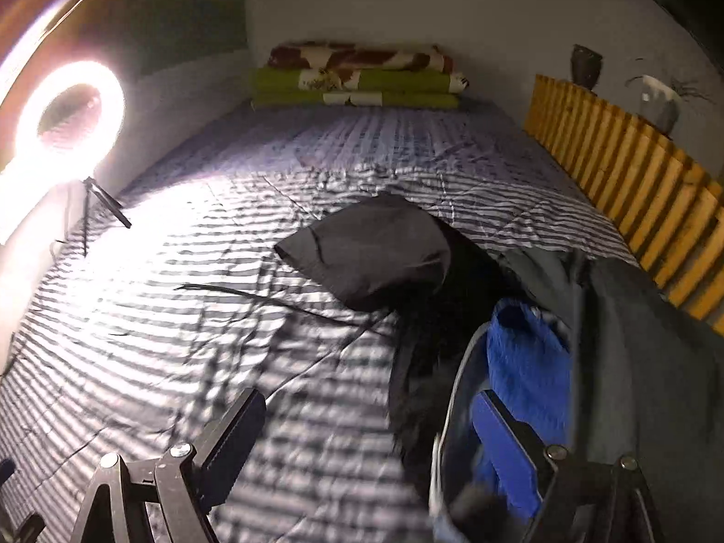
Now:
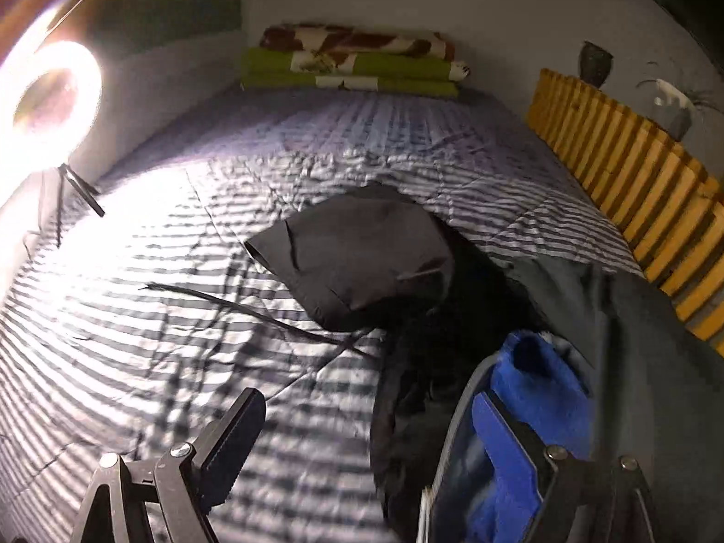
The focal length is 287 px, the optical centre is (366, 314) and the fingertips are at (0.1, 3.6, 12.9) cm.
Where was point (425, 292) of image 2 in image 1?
[429, 278]
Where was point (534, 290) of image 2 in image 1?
[523, 274]
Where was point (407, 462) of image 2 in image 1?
[420, 417]
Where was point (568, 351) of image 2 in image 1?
[555, 324]
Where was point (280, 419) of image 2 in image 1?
[309, 390]
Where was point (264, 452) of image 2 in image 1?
[295, 419]
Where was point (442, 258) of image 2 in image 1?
[442, 251]
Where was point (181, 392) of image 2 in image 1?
[219, 373]
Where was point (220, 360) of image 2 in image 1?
[255, 344]
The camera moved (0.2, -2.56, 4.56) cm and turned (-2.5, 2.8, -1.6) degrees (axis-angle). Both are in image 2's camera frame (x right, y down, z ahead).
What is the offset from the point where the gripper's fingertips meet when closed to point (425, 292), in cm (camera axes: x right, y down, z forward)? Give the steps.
In image 1: (429, 278)
Lens distortion: small
Corrected for the turn = (429, 278) rotated by (2.5, -2.8, 1.6) degrees = (416, 267)
Shift in y = 267 - 292 = -25 px
Pixels from centre = 267 - 314 = -47 px
Depth = (focal length * move down - pixels from centre * move ahead) / shift = (287 * (-2.56) - (-47) * 4.56) / (-25) = (-734.72 - (-214.32)) / (-25) = -520.4 / (-25) = 20.8 cm
Right of the camera = (x - centre x) * depth / focal length = (425 - 366) * 20.8 / 287 = 4.3 cm
Down from the camera = (y - centre y) * depth / focal length = (292 - 314) * 20.8 / 287 = -1.6 cm
From the fingertips = (right, down, depth) - fingertips = (4.3, -1.6, 20.8) - (0.1, 3.6, 12.9) = (4.2, -5.2, 7.9) cm
Would the fingertips close on that exact spot? no
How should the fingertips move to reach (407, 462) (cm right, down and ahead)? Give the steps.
In image 1: (420, 417)
Lens distortion: too large to triangulate
Depth ~ 16.4 cm
Right of the camera ~ 2.6 cm
Down from the camera ~ 9.4 cm
From the fingertips = (right, down, depth) - fingertips = (2.6, 9.4, 16.4) - (0.1, 3.6, 12.9) = (2.5, 5.8, 3.5) cm
Would the fingertips close on that exact spot? no
